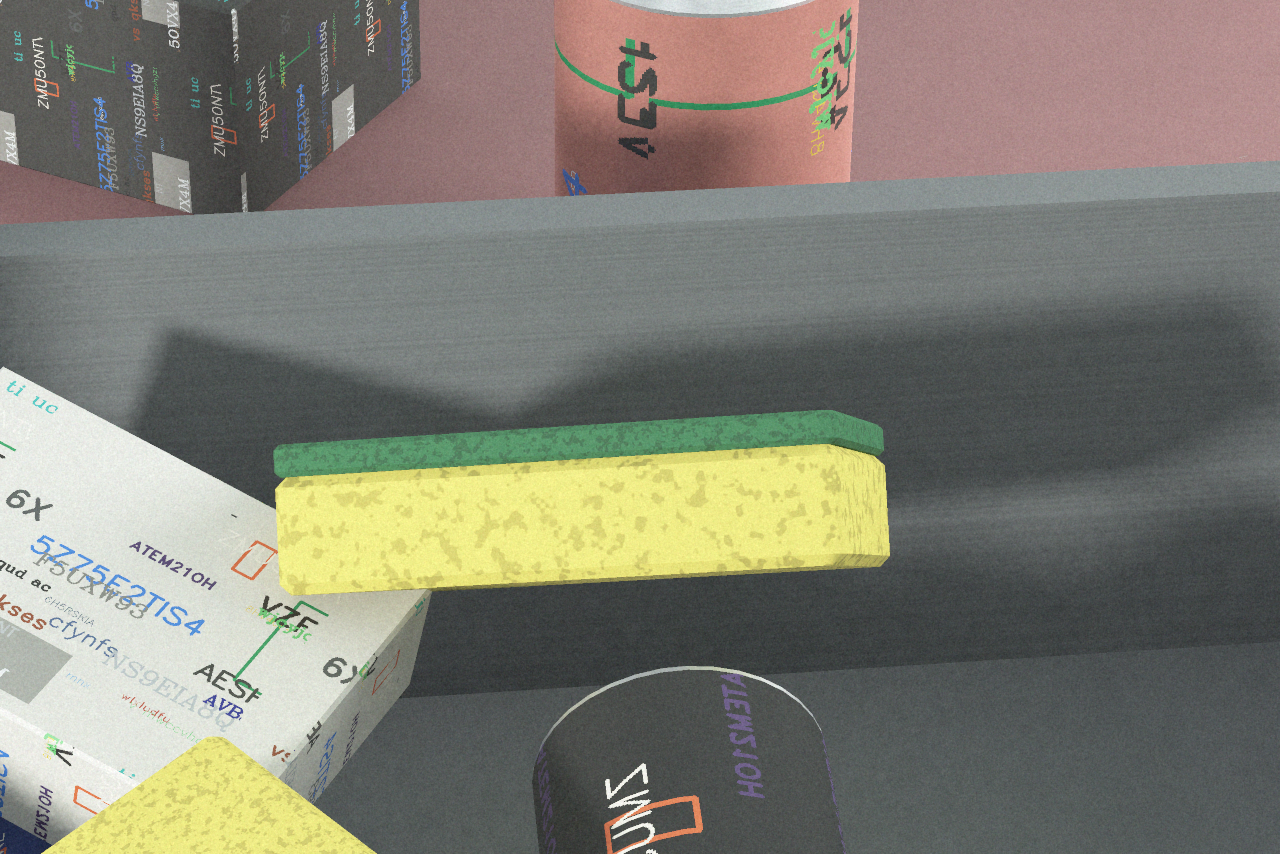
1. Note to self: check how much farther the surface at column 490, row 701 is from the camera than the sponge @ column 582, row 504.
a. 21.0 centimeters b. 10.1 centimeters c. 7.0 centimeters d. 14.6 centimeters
d.
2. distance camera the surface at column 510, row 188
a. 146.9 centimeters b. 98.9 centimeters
b.
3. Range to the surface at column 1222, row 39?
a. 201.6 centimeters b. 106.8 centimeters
b.
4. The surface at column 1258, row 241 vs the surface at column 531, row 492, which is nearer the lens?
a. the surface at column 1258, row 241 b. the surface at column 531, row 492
b.
